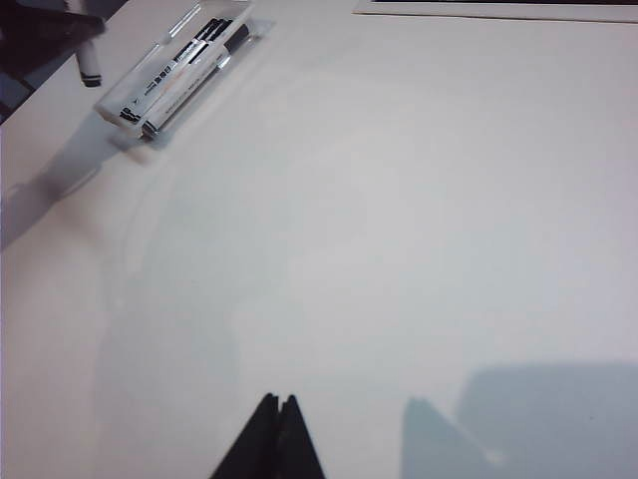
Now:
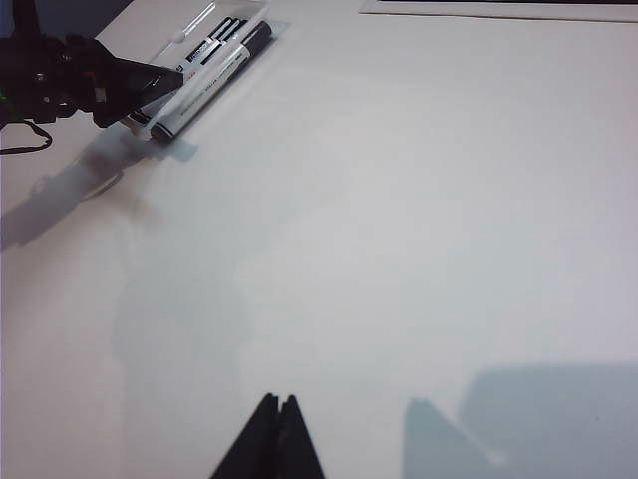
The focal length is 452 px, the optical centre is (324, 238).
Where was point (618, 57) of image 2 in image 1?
[610, 57]
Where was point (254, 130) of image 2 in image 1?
[244, 128]
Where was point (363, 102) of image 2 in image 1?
[354, 100]
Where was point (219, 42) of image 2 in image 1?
[206, 42]
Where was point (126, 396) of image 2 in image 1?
[110, 399]
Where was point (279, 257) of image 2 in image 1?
[269, 257]
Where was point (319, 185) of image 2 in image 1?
[310, 183]
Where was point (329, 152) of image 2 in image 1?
[320, 150]
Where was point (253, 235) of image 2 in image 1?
[242, 234]
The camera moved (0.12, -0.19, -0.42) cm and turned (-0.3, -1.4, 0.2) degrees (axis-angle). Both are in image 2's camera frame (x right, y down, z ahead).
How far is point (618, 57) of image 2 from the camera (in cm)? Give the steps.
In image 1: (610, 57)
Lens distortion: small
Without the rotation = (610, 57) rotated by (0.3, 1.4, -0.2) degrees = (626, 50)
Parallax in x = 626 - 618 = 8 px, too small to triangulate
Estimated depth ~ 24.7 cm
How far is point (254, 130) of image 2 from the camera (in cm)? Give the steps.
In image 1: (244, 128)
Lens distortion: small
Without the rotation = (244, 128) rotated by (0.3, 1.4, -0.2) degrees = (255, 126)
Parallax in y = 126 - 130 = -4 px, too small to triangulate
Estimated depth ~ 36.9 cm
